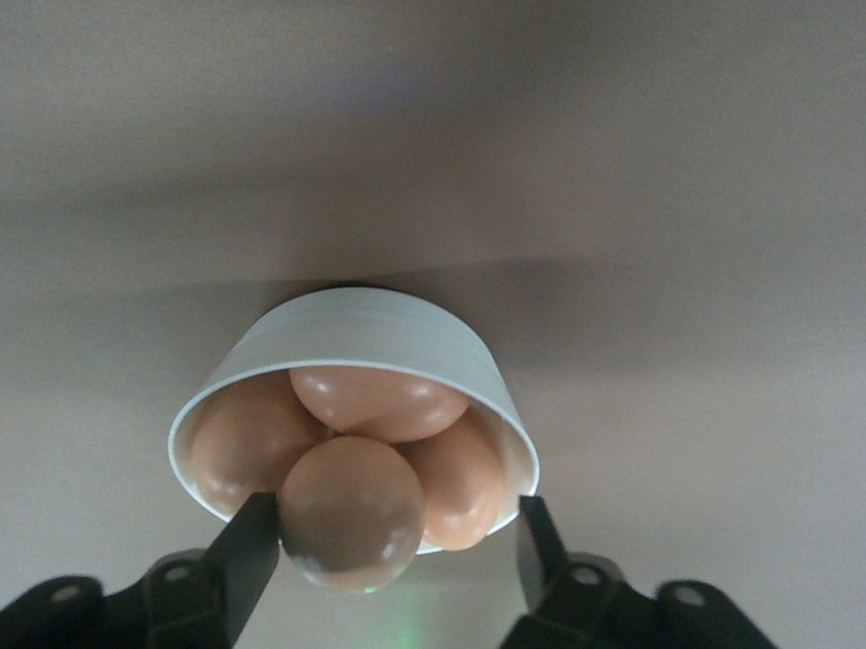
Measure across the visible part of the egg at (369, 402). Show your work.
Actual size ≈ 5.1 cm
Endpoints: (294, 387), (457, 420)
Size in pixels = √((457 − 294)² + (420 − 387)²) = 166 px
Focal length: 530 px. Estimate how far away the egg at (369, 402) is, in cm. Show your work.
Distance from the camera = focal length × actual size / size in pixels = 530 × 5.1 / 166 = 16.3 cm
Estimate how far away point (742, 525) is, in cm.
29.8
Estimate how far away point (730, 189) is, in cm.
15.3
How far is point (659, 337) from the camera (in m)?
0.194
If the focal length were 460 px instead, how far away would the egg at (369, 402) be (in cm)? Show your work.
Distance from the camera = focal length × actual size / size in pixels = 460 × 5.1 / 166 = 14.1 cm
